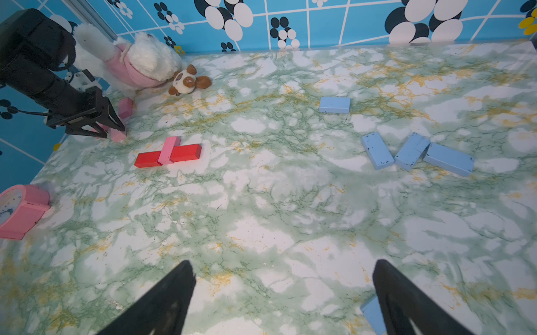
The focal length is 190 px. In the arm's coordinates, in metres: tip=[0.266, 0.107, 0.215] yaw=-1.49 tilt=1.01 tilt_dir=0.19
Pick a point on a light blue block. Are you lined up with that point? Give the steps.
Light blue block: pixel (454, 161)
Where the gripper would land, going straight down: (303, 278)
Gap right in the image ≈ 0.242 m
Gap up in the image ≈ 0.150 m
Image right, in the arm's axes = (cos(yaw), sin(yaw)) = (cos(-1.49), sin(-1.49)) = (0.081, -0.997)
Image up, in the arm's axes = (-sin(yaw), cos(yaw)) = (0.997, 0.081)
Move = gap right · image right + gap up · image up = 0.242 · (0.081, -0.997) + 0.150 · (0.997, 0.081) = (0.169, -0.229) m
New position = tip + move = (0.266, 0.107) + (0.169, -0.229) = (0.435, -0.122) m
Distance to move = √(0.169² + (-0.229)²) = 0.285 m
Lined up (within 0.02 m)? 0.285 ≥ 0.02, so no
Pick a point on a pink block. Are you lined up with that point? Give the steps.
Pink block: pixel (172, 142)
Where the gripper would land, going straight down: (303, 278)
Gap right in the image ≈ -0.280 m
Gap up in the image ≈ 0.247 m
Image right, in the arm's axes = (cos(yaw), sin(yaw)) = (cos(-1.49), sin(-1.49)) = (0.081, -0.997)
Image up, in the arm's axes = (-sin(yaw), cos(yaw)) = (0.997, 0.081)
Move = gap right · image right + gap up · image up = -0.280 · (0.081, -0.997) + 0.247 · (0.997, 0.081) = (0.224, 0.299) m
New position = tip + move = (0.266, 0.107) + (0.224, 0.299) = (0.490, 0.406) m
Distance to move = √(0.224² + 0.299²) = 0.374 m
Lined up (within 0.02 m)? 0.374 ≥ 0.02, so no
